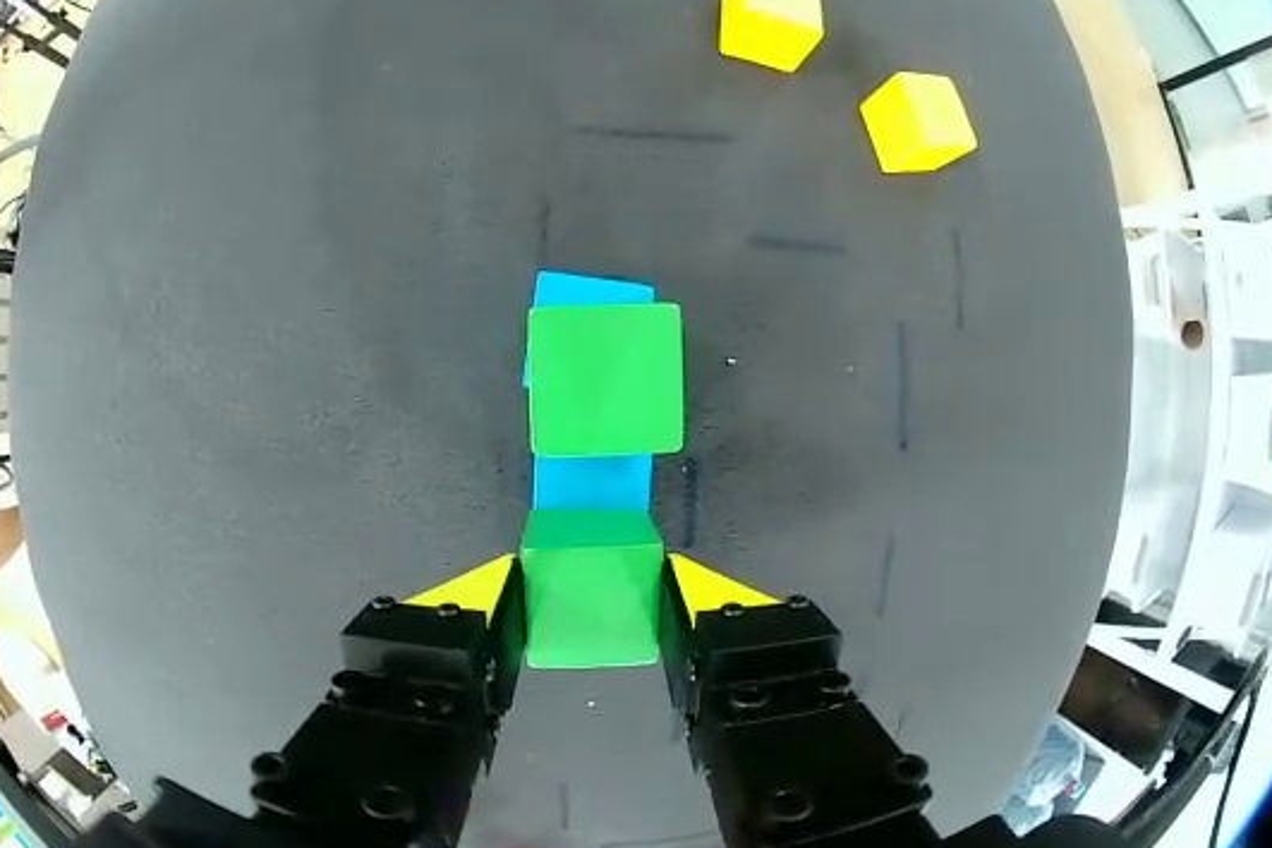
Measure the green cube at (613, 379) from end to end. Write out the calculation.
Actual span ≈ 2.9 cm
Edges: (531, 382), (682, 378)
Apparent span = √((682 − 531)² + (382 − 378)²) = 151 px
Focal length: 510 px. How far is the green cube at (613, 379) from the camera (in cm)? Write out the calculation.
Distance from the camera = focal length × actual span / apparent span = 510 × 2.9 / 151 = 9.8 cm
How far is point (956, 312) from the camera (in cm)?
16.3
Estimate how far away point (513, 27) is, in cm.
15.0
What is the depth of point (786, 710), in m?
0.06
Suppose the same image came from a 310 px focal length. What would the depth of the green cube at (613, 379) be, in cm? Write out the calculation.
Distance from the camera = focal length × actual span / apparent span = 310 × 2.9 / 151 = 6.0 cm
